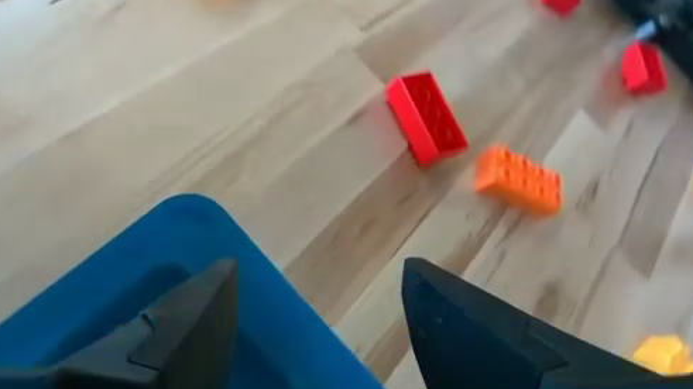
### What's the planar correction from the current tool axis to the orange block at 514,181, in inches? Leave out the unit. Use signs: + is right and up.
[6.0, -1.7]

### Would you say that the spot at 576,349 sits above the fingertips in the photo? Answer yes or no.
No

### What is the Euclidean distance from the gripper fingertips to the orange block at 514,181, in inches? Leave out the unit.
10.6

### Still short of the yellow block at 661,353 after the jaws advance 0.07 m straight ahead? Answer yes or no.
Yes

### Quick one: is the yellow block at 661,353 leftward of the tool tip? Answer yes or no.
No

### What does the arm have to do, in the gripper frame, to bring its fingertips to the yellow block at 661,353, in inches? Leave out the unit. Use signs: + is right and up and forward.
[10.2, -6.2, 6.8]

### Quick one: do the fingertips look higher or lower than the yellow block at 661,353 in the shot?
Higher

